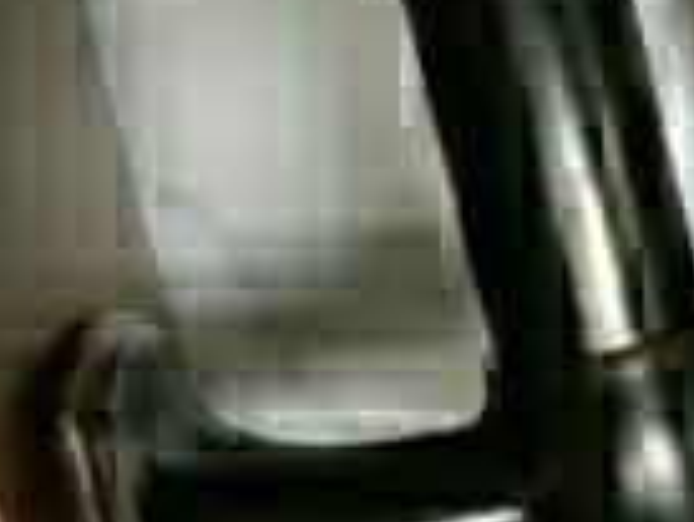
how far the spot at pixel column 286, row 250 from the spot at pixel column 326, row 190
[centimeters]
1.0 cm.
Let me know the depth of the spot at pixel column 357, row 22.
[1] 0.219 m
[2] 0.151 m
[1]
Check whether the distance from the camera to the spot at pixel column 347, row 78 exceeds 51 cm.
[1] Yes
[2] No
[2]
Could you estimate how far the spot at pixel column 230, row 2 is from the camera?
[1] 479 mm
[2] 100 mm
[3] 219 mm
[3]
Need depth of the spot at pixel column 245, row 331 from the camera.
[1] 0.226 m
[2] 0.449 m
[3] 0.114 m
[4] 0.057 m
[1]
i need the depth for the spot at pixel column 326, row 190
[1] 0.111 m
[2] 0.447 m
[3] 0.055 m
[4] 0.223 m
[4]
